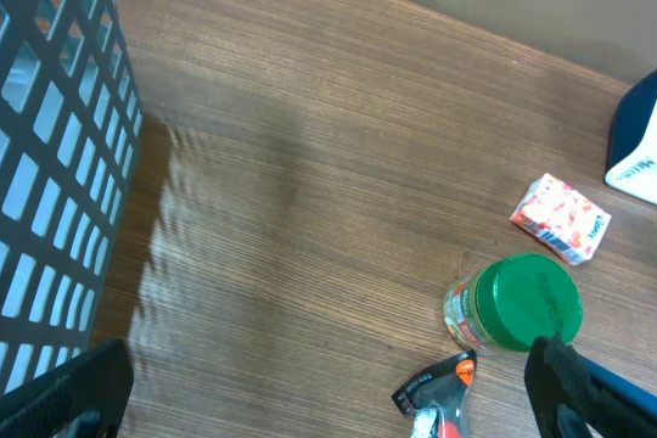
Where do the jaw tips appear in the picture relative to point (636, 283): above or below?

below

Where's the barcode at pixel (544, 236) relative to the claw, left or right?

right

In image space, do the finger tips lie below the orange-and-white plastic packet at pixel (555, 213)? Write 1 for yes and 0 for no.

1

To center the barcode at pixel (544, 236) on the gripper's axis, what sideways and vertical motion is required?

right: 0.200 m, then down: 0.103 m

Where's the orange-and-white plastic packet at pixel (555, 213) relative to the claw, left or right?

right

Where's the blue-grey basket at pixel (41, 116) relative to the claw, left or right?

left

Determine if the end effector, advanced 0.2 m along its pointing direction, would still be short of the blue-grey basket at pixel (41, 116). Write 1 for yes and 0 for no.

0

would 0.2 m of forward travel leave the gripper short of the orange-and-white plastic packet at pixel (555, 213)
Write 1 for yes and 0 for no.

1

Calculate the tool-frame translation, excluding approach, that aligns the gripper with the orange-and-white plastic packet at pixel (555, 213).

right: 0.207 m, then down: 0.081 m

